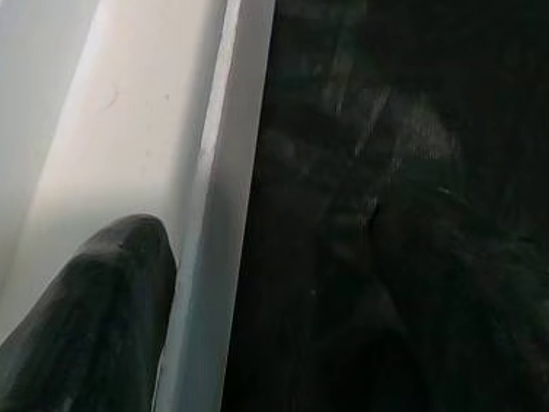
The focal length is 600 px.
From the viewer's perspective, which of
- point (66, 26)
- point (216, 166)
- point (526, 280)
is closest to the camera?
point (526, 280)

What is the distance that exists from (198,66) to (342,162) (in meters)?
0.051

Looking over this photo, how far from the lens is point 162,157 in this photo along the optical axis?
14.8 centimetres

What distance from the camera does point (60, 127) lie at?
16.0 centimetres

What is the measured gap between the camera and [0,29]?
147mm

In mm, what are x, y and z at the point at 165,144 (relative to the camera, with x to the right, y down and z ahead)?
(-28, -16, 150)

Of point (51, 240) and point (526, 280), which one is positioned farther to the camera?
point (51, 240)

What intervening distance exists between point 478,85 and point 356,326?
0.231ft

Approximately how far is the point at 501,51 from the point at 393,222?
75 millimetres

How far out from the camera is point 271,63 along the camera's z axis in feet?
0.513

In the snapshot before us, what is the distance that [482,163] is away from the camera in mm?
137

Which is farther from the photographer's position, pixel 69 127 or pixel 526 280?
pixel 69 127

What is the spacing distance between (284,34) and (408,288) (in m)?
0.091

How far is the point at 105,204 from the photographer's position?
144 mm

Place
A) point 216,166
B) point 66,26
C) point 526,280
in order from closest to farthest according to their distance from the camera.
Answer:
point 526,280 → point 216,166 → point 66,26

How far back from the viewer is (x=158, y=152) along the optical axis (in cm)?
15.0

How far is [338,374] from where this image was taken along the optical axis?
113 mm

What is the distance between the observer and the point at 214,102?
0.125 m

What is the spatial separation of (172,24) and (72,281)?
0.117 m

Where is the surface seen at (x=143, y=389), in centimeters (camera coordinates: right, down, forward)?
(-1.7, 2.4, 7.7)

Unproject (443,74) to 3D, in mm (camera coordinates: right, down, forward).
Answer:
(42, -33, 150)

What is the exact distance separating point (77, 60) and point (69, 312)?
122mm

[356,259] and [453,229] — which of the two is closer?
[453,229]
